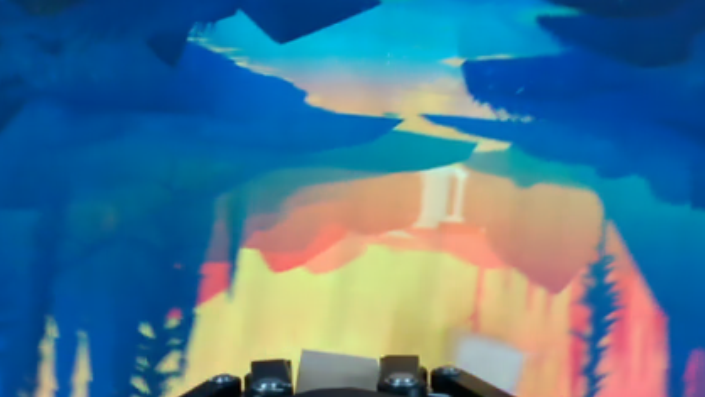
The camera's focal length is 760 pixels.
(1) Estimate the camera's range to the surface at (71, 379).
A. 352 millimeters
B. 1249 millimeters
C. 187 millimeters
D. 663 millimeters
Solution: A. 352 millimeters
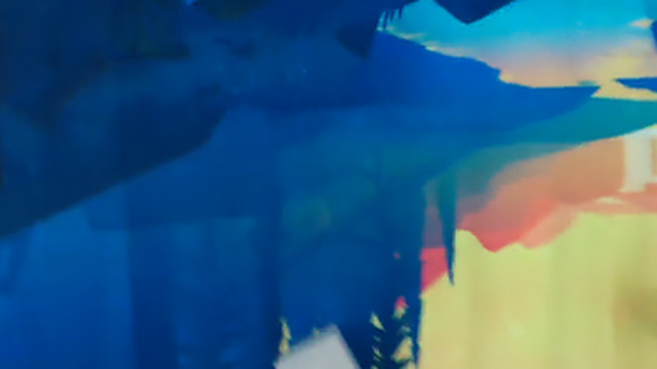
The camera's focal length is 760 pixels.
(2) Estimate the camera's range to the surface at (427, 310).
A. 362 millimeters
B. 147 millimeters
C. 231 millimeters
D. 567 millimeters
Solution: A. 362 millimeters
